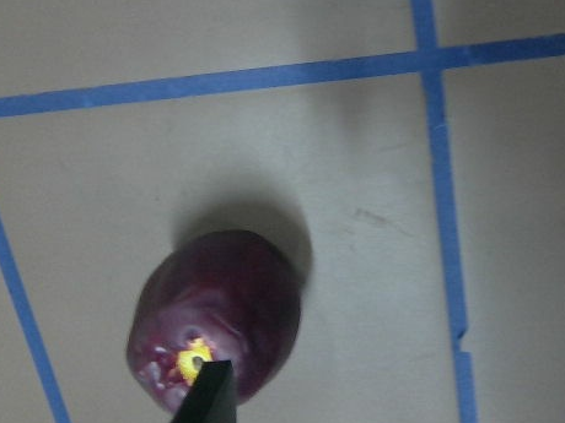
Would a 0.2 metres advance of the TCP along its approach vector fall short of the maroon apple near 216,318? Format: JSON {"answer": false}
